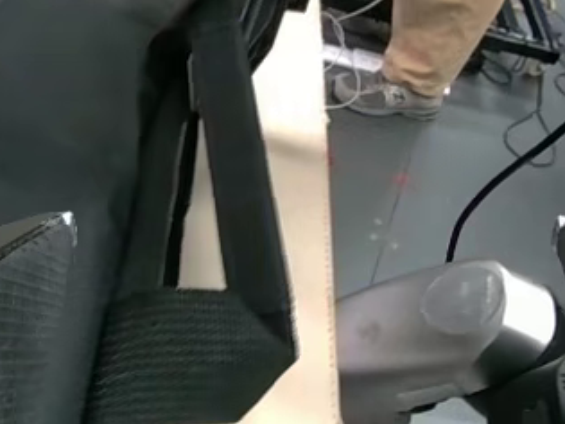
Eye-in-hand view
viewer distance to the surface at x=253, y=106: 23.9 centimetres
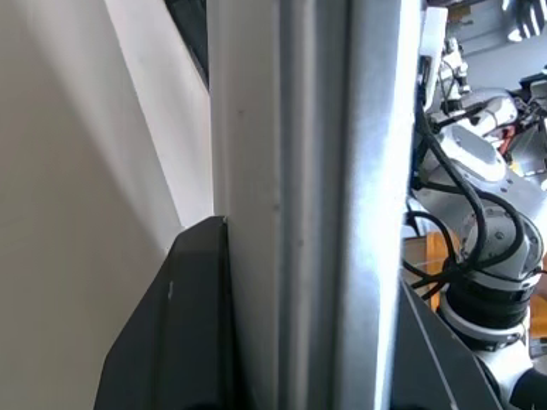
viewer distance to the surface at x=30, y=51: 17.3 centimetres
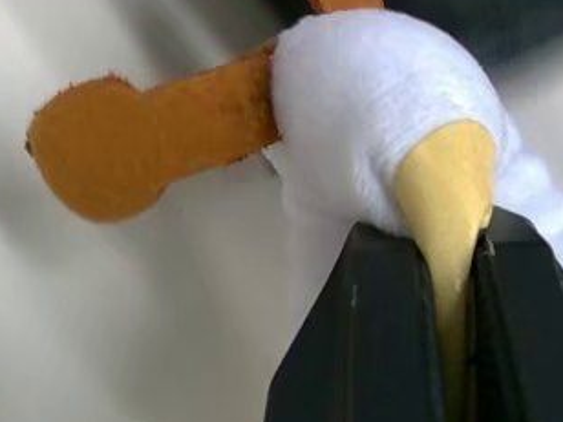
viewer distance to the surface at x=320, y=305: 7.1 centimetres
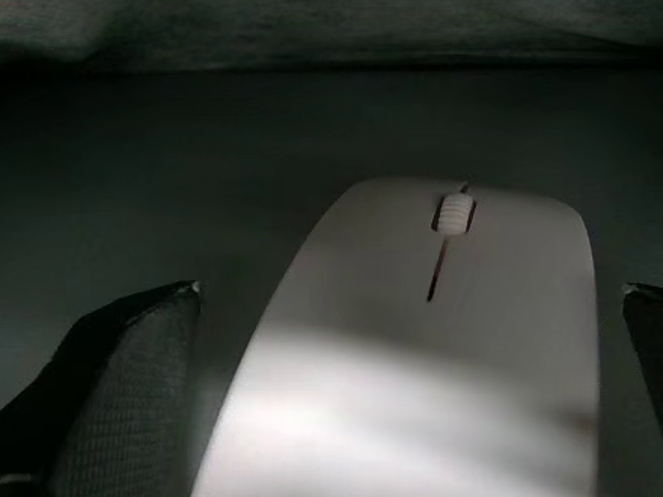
viewer distance to the surface at x=473, y=317: 9.9 centimetres
